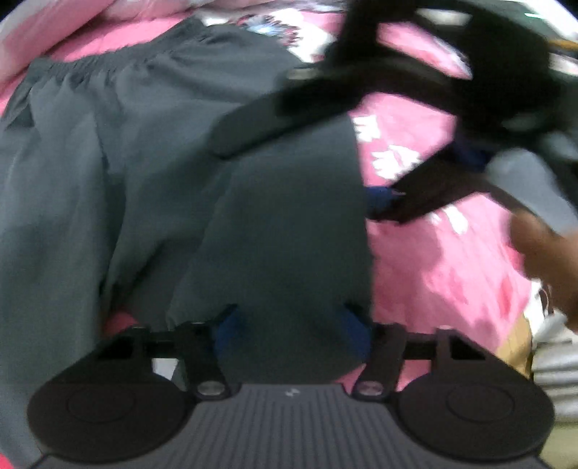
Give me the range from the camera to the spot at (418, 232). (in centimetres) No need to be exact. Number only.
25
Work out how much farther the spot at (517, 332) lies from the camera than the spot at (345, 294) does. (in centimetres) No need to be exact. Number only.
10
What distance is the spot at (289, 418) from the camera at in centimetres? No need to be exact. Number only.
5
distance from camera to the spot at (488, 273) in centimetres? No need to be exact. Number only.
26
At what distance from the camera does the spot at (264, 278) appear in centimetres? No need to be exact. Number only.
15
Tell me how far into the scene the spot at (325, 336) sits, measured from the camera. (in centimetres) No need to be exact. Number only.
15
